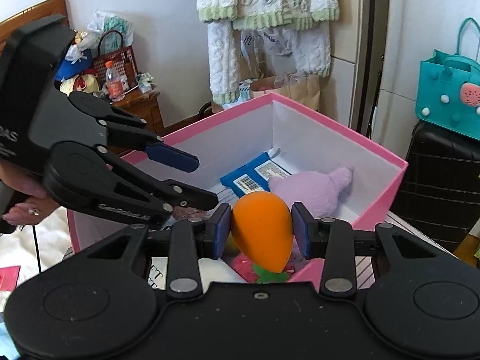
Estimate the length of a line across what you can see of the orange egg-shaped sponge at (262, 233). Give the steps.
True size ≈ 4.5 cm
Opposite edges: (262, 191), (262, 267)
Size in pixels = 267 − 191 = 76 px
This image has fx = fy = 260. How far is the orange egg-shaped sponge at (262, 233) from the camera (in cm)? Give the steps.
Depth = focal length × true size / size in pixels = 260 × 4.5 / 76 = 15.4 cm
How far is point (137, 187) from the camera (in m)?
0.148
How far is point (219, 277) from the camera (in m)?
0.212
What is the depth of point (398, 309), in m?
0.047
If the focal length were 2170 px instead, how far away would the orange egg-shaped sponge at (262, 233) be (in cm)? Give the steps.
Depth = focal length × true size / size in pixels = 2170 × 4.5 / 76 = 128.5 cm
